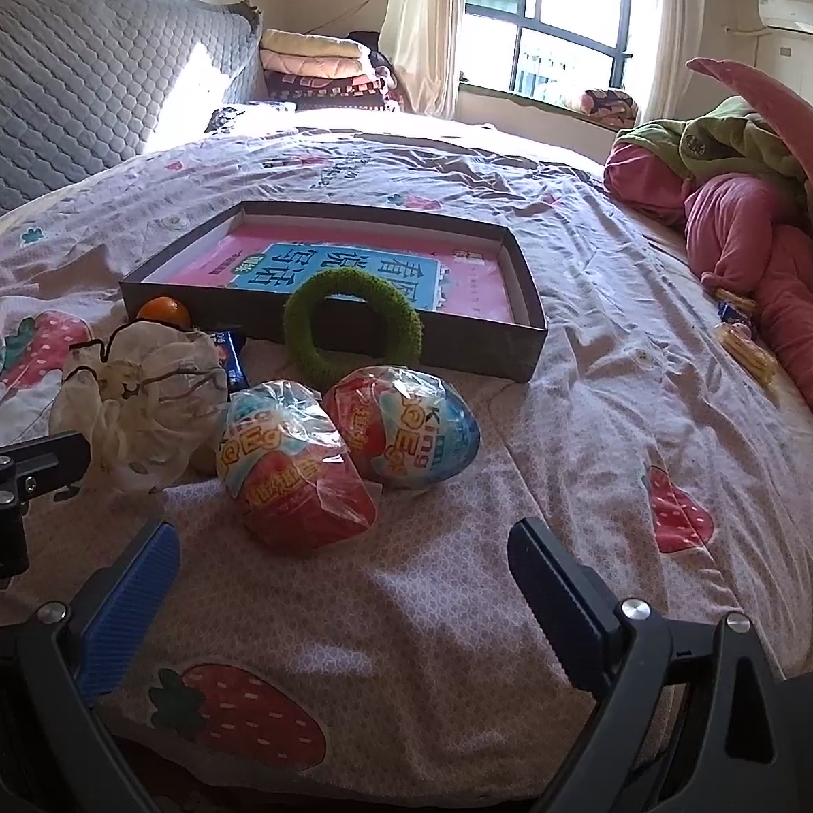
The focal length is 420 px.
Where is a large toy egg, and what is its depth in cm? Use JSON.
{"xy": [409, 430], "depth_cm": 17.0}
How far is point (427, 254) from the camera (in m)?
0.39
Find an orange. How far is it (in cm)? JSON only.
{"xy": [171, 310], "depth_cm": 25.5}
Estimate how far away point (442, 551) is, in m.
0.17
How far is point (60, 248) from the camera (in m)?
0.40
